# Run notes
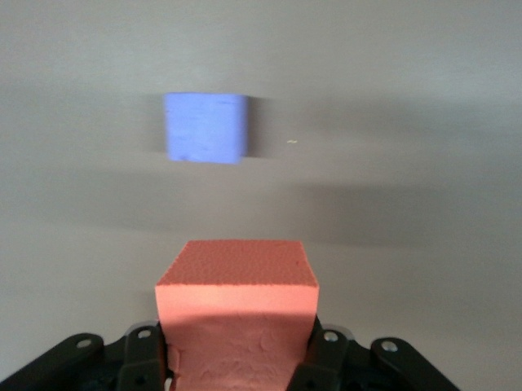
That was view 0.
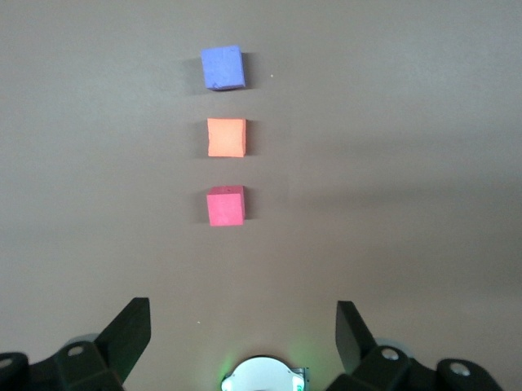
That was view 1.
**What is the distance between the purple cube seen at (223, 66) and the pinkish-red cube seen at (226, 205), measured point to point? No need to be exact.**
Just about 23 cm.

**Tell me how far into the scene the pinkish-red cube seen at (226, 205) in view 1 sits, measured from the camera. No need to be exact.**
About 56 cm.

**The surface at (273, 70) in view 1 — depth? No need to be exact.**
The depth is 56 cm.

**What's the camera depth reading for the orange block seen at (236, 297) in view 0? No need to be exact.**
Its depth is about 12 cm.

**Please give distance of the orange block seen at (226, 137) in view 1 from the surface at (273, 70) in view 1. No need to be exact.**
Roughly 15 cm.

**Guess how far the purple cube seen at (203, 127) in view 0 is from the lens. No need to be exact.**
27 cm from the camera.

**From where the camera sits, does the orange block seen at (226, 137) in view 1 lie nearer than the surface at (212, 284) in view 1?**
yes

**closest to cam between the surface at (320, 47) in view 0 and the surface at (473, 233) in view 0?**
The surface at (320, 47) in view 0 is the nearer one.

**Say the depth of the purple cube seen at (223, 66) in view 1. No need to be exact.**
Its depth is about 50 cm.

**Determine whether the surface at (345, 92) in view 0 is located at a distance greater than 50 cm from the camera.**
no

